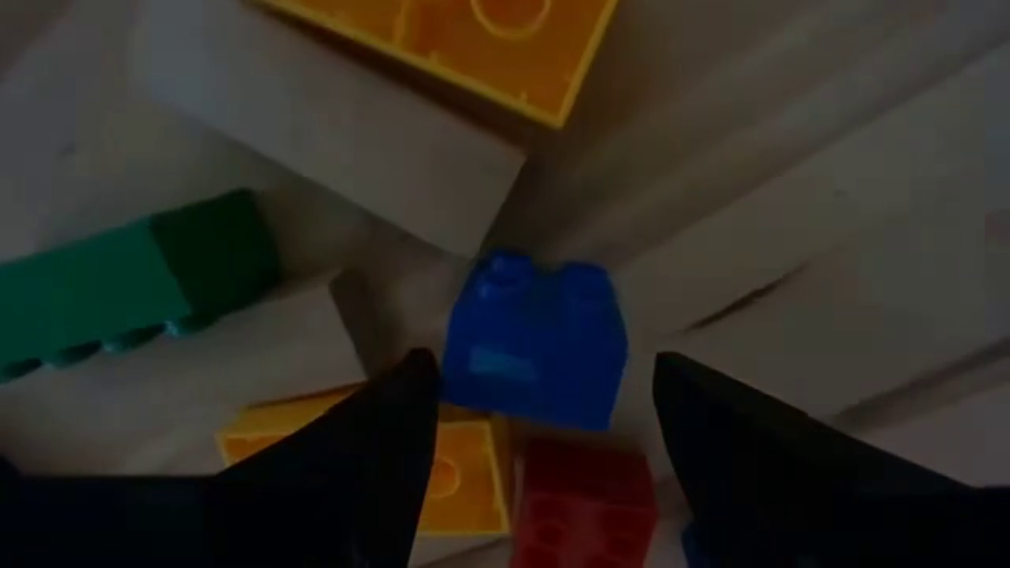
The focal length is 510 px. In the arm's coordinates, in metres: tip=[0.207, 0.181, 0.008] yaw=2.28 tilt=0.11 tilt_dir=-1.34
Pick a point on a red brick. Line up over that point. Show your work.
Red brick: at (576, 497)
Spot straight below the gripper: (555, 377)
Error right in the image: about 0.005 m
Error up in the image: about -0.031 m
Image right, in the arm's axes = (cos(yaw), sin(yaw)) = (cos(2.28), sin(2.28)) = (-0.651, 0.759)
Image up, in the arm's axes = (-sin(yaw), cos(yaw)) = (-0.759, -0.651)
Move = error right * image right + error up * image up = 0.005 * (-0.651, 0.759) + (-0.031) * (-0.759, -0.651) = (0.020, 0.024) m
Goal = tip + move = (0.207, 0.181) + (0.020, 0.024) = (0.227, 0.205) m
Distance to move = sqrt(0.020^2 + 0.024^2) = 0.031 m
Lined up to begin with (within 0.02 m)? 0.031 >= 0.02, so no
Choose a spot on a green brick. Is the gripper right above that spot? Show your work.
Green brick: at (128, 292)
Spot straight below the gripper: (555, 377)
Error right in the image: about -0.080 m
Error up in the image: about 0.023 m
Image right, in the arm's axes = (cos(yaw), sin(yaw)) = (cos(2.28), sin(2.28)) = (-0.651, 0.759)
Image up, in the arm's axes = (-sin(yaw), cos(yaw)) = (-0.759, -0.651)
Move = error right * image right + error up * image up = -0.080 * (-0.651, 0.759) + 0.023 * (-0.759, -0.651) = (0.035, -0.076) m
Goal = tip + move = (0.207, 0.181) + (0.035, -0.076) = (0.242, 0.105) m
Distance to move = sqrt(0.035^2 + (-0.076)^2) = 0.084 m
Lined up (within 0.02 m)? 0.084 >= 0.02, so no
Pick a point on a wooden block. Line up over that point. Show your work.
Wooden block: at (316, 142)
Spot straight below the gripper: (555, 377)
Error right in the image: about -0.047 m
Error up in the image: about 0.050 m
Image right, in the arm's axes = (cos(yaw), sin(yaw)) = (cos(2.28), sin(2.28)) = (-0.651, 0.759)
Image up, in the arm's axes = (-sin(yaw), cos(yaw)) = (-0.759, -0.651)
Move = error right * image right + error up * image up = -0.047 * (-0.651, 0.759) + 0.050 * (-0.759, -0.651) = (-0.007, -0.068) m
Goal = tip + move = (0.207, 0.181) + (-0.007, -0.068) = (0.200, 0.113) m
Distance to move = sqrt((-0.007)^2 + (-0.068)^2) = 0.068 m
Lined up to begin with (within 0.02 m)? 0.068 >= 0.02, so no
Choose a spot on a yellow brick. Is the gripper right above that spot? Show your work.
Yellow brick: at (458, 38)
Spot straight below the gripper: (555, 377)
Error right in the image: about -0.018 m
Error up in the image: about 0.065 m
Image right, in the arm's axes = (cos(yaw), sin(yaw)) = (cos(2.28), sin(2.28)) = (-0.651, 0.759)
Image up, in the arm's axes = (-sin(yaw), cos(yaw)) = (-0.759, -0.651)
Move = error right * image right + error up * image up = -0.018 * (-0.651, 0.759) + 0.065 * (-0.759, -0.651) = (-0.038, -0.056) m
Goal = tip + move = (0.207, 0.181) + (-0.038, -0.056) = (0.169, 0.125) m
Distance to move = sqrt((-0.038)^2 + (-0.056)^2) = 0.068 m
Lined up (within 0.02 m)? 0.068 >= 0.02, so no
